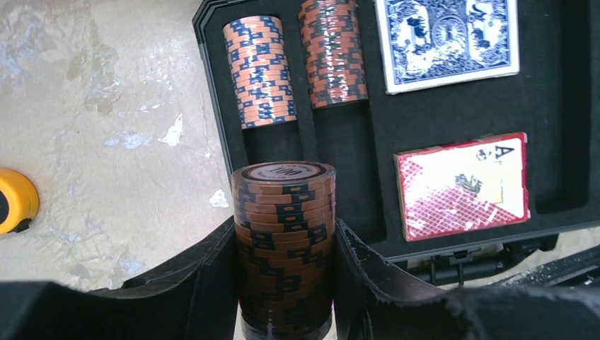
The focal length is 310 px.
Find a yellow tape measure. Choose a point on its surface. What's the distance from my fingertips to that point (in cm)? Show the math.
Where the fingertips would meet: pixel (288, 222), depth ≈ 14.8 cm
Yellow tape measure: pixel (19, 198), depth ≈ 25.7 cm
Ahead = object depth − fingertip depth = 25.7 − 14.8 = 10.9 cm
Right of the fingertips ≈ -23.6 cm
Down from the fingertips ≈ -0.2 cm
Total distance = √(ahead² + right² + down²) = √(10.9² + (-23.6)² + (-0.2)²) = 26.0 cm
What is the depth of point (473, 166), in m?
0.213
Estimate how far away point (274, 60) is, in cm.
19.5
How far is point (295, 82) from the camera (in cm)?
21.0
